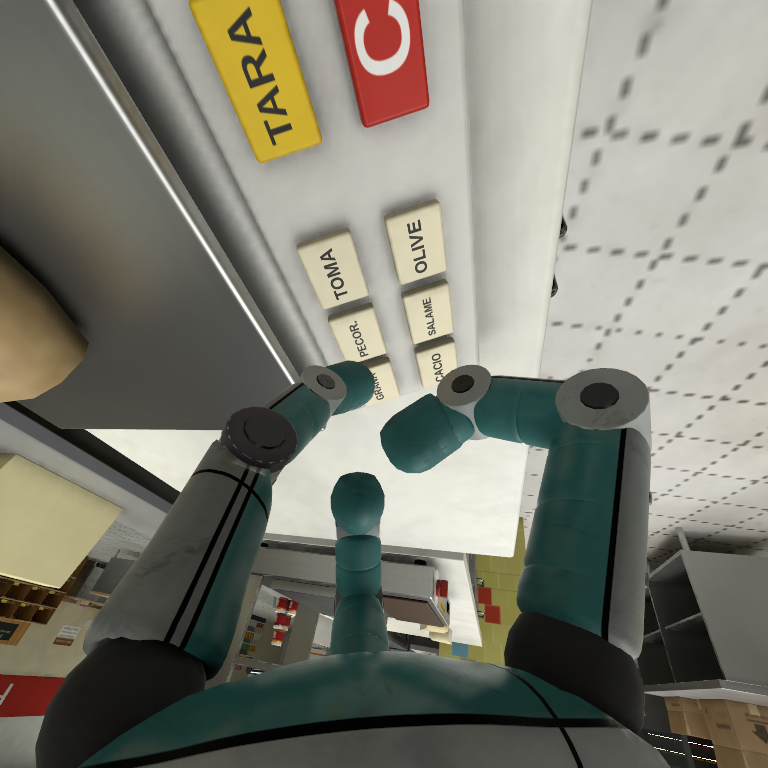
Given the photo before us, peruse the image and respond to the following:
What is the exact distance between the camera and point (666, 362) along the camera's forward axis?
1389 millimetres

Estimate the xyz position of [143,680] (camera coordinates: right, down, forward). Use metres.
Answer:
(-0.027, 0.033, 0.039)

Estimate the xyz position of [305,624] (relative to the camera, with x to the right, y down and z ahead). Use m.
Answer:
(-0.271, 0.829, 1.212)

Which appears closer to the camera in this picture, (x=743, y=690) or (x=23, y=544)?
(x=23, y=544)

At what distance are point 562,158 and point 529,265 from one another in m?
0.07

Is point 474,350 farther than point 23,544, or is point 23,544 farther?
point 23,544

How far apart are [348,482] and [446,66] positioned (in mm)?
172

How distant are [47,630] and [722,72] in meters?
13.43

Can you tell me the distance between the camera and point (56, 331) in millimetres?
190

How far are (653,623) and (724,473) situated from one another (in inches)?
89.72

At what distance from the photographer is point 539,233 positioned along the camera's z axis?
0.757ft

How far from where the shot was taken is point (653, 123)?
0.85 metres

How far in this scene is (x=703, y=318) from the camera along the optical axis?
4.002 ft

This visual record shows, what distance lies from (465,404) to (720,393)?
77.23 inches

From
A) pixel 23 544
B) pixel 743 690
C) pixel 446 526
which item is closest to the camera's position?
pixel 446 526

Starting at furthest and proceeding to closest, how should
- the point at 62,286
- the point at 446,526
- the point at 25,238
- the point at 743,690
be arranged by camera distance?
1. the point at 743,690
2. the point at 446,526
3. the point at 62,286
4. the point at 25,238

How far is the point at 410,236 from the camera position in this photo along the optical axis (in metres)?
0.19

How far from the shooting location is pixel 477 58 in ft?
0.56

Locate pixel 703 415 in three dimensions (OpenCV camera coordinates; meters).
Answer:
(1.437, 0.142, 1.582)

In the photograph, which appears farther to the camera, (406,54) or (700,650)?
(700,650)

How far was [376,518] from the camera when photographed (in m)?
0.10

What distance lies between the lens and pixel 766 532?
91.33 inches

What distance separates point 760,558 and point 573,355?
2180mm
